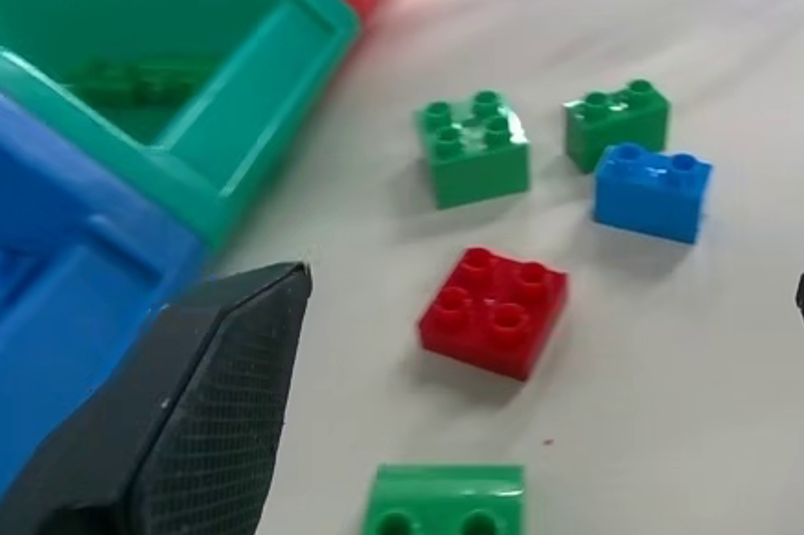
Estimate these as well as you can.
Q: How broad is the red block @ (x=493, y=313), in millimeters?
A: That'd be about 31 millimeters.
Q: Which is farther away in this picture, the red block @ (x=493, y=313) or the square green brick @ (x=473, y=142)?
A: The square green brick is deeper.
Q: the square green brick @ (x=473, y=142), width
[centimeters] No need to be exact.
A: Looks like 3 centimeters.
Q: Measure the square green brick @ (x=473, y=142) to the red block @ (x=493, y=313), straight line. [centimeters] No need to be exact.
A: The distance is about 7 centimeters.
